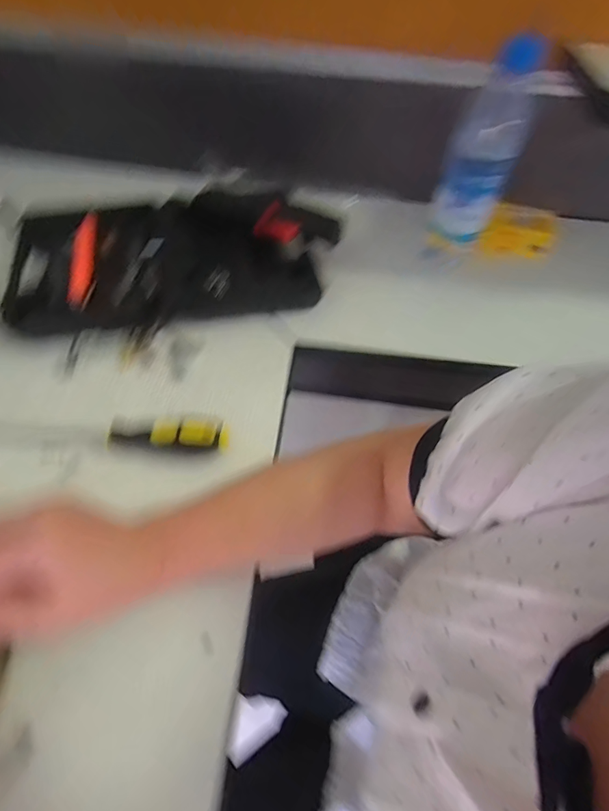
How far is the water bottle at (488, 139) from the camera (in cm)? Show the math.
Edges: (537, 34), (441, 243)
Actual size ≈ 24.1 cm
Apparent size = √((537 − 441)² + (243 − 34)²) = 230 px
Focal length ≈ 410 px
Distance from the camera = focal length × actual size ÷ apparent size = 410 × 24.1 ÷ 230 = 43.0 cm
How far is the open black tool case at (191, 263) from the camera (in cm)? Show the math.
Edges: (6, 285), (341, 238)
Actual size ≈ 38.9 cm
Apparent size = √((341 − 6)² + (285 − 238)²) = 338 px
Distance from the camera = focal length × actual size ÷ apparent size = 410 × 38.9 ÷ 338 = 47.2 cm
